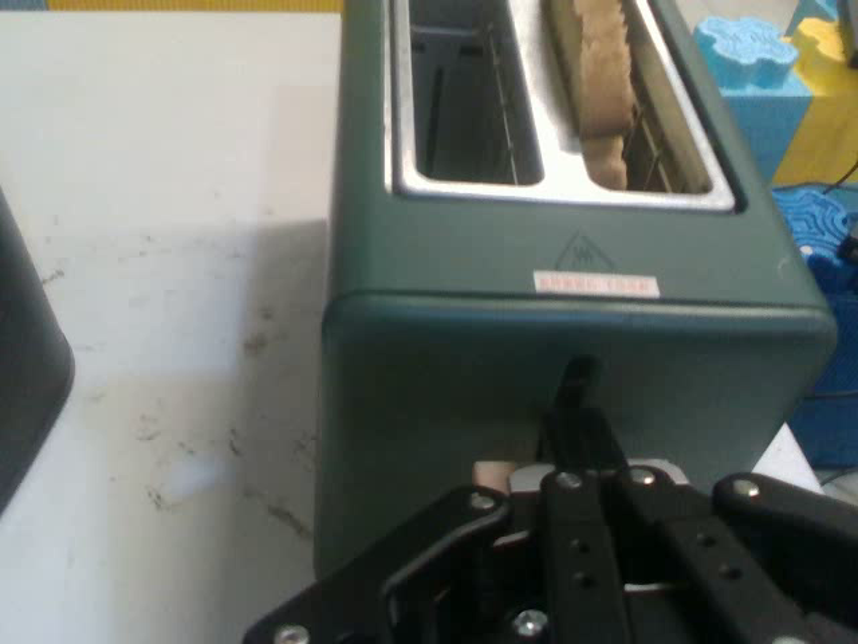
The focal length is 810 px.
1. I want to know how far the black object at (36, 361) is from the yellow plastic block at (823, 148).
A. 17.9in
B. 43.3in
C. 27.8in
B. 43.3in
